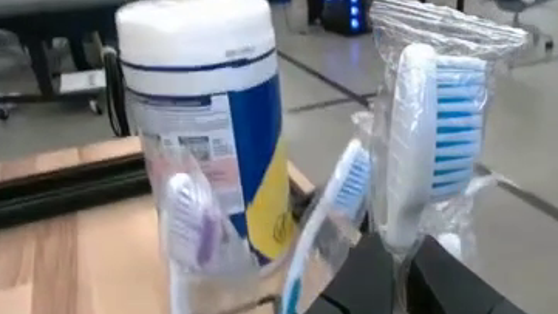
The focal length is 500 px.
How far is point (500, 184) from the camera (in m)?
2.301
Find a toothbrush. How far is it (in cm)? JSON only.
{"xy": [439, 87], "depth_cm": 8.6}
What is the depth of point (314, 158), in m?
2.583
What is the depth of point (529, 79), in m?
3.672
